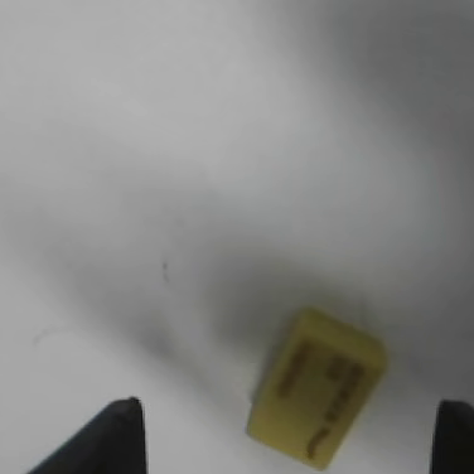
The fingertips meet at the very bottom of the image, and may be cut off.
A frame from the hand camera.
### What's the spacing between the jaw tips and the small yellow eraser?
0.03 m

